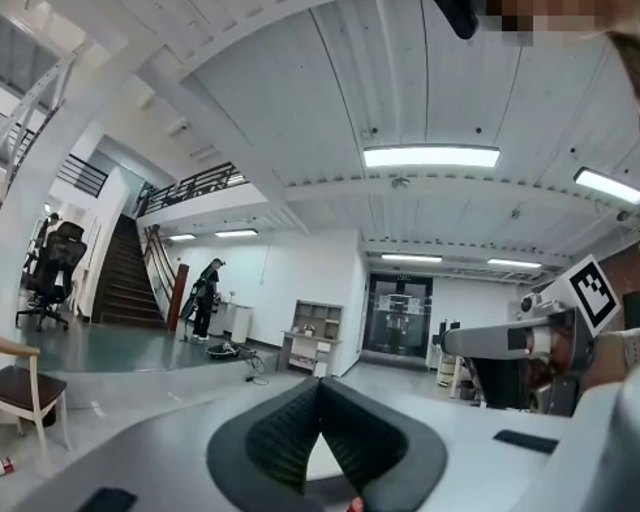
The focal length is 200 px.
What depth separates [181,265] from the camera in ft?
10.586

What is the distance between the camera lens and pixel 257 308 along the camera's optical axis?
12.561ft

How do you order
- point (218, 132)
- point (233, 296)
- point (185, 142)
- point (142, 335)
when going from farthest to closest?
point (185, 142), point (233, 296), point (142, 335), point (218, 132)

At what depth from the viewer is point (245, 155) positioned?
7.285ft

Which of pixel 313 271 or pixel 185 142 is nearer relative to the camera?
pixel 313 271

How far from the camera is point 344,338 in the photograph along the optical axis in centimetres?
325.5

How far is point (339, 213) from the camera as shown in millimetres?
3473

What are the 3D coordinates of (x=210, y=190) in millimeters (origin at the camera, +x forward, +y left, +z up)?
(4295, 2570, 1603)

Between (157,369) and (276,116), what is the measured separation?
270.4cm

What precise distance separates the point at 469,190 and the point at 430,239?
1746 mm

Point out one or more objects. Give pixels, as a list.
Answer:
- stairs (129, 279)

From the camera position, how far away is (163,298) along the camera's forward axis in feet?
11.290

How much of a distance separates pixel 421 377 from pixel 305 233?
4241mm

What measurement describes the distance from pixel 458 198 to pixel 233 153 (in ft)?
9.727

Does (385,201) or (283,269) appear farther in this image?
(283,269)

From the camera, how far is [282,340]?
342.6 centimetres

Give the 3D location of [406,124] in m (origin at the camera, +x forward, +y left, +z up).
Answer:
(1.695, -0.826, 1.300)

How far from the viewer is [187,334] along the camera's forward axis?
2.985 m
